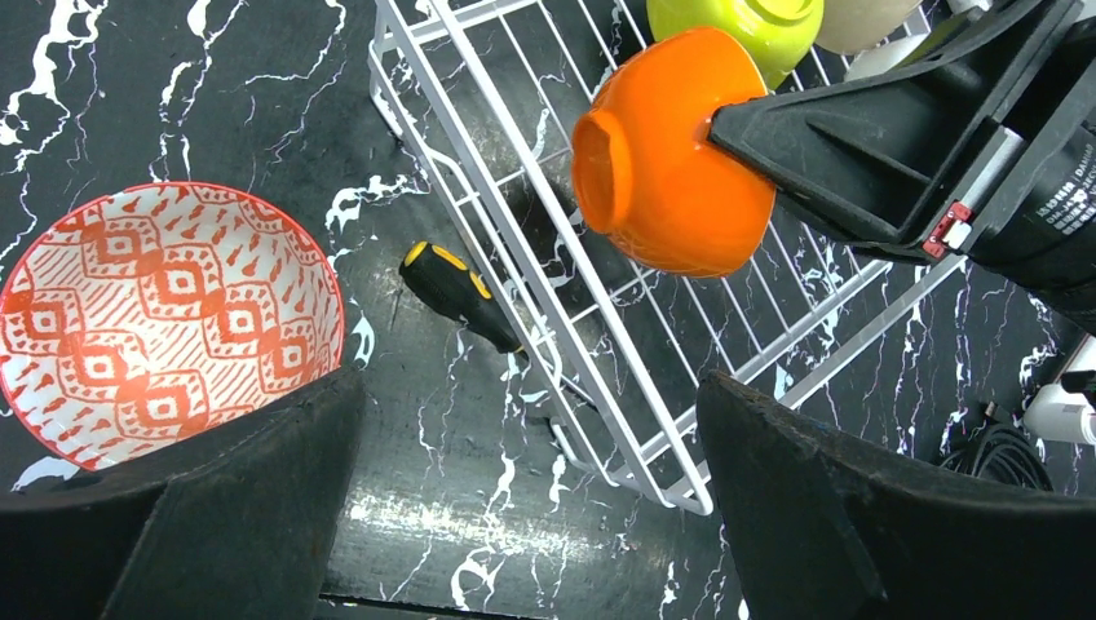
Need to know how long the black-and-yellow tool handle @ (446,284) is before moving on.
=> 8.6 cm
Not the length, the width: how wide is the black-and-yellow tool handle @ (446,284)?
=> 2.9 cm
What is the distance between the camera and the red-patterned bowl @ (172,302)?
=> 25.0 cm
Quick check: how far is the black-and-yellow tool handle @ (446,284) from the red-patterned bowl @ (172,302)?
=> 12.9 cm
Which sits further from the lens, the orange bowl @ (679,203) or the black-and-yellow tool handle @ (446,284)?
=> the black-and-yellow tool handle
